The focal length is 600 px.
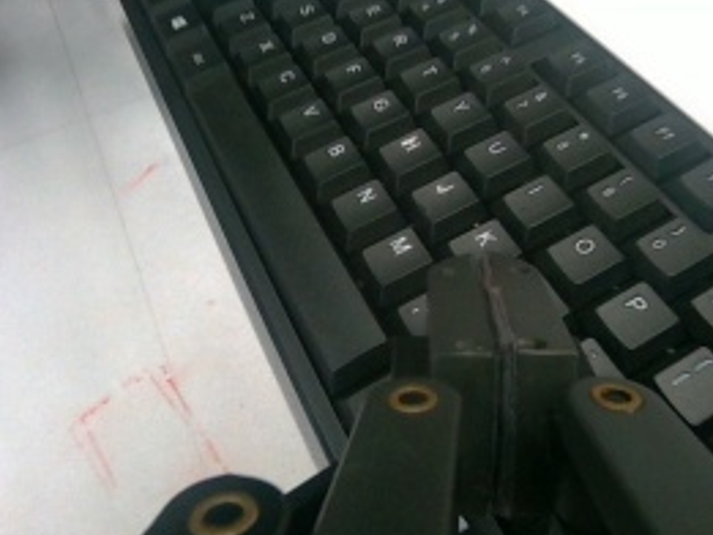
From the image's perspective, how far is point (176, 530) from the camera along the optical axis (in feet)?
0.188

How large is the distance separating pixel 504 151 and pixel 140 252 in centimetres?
11.0

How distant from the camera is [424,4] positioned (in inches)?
7.73

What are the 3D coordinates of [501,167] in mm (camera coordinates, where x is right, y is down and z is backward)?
(38, -26, -153)

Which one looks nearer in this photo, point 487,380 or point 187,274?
point 487,380

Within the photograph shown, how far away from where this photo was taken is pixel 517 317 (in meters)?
0.083

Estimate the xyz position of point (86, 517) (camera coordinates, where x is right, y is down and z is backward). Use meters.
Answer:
(-0.062, 0.057, -0.144)

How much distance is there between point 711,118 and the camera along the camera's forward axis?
0.589ft

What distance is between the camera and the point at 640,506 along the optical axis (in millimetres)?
51

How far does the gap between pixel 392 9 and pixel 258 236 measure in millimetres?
101

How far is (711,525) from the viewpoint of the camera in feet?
0.157

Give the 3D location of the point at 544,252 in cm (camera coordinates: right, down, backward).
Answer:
(4.5, -0.4, -13.8)

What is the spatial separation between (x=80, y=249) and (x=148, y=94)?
68mm

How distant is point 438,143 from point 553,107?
34mm

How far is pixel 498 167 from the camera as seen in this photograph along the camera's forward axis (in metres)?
0.153

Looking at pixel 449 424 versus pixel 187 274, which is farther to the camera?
pixel 187 274

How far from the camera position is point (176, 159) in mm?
204

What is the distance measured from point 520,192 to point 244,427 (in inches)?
3.54

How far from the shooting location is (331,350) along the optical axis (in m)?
0.135

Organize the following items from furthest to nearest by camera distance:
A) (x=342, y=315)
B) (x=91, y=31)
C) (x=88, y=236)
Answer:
(x=91, y=31), (x=88, y=236), (x=342, y=315)

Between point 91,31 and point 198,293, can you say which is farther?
point 91,31

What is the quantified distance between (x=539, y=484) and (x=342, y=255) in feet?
0.285

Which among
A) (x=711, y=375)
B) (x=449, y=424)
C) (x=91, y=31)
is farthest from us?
(x=91, y=31)
